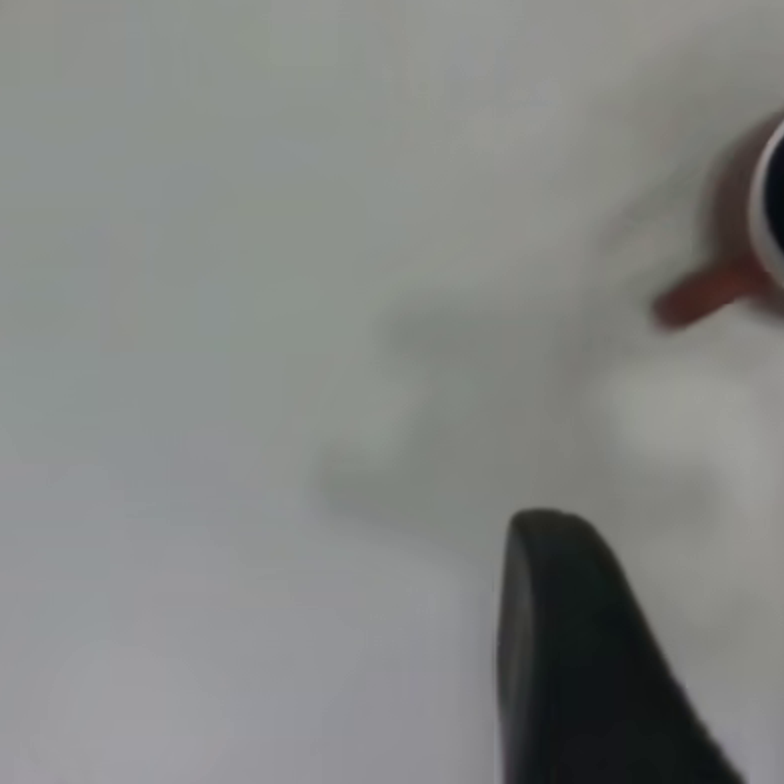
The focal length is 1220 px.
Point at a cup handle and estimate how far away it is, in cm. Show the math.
Pixel: (725, 283)
Opposite edges: (657, 314), (761, 268)
Size in the image = √((761 - 657)² + (314 - 268)²) = 114 px
Real size ≈ 4.8 cm
Depth = focal length · real size / size in the image = 1220 · 4.8 / 114 = 51.4 cm
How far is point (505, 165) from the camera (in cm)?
56.0
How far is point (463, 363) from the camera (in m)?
0.561
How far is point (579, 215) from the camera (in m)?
0.551
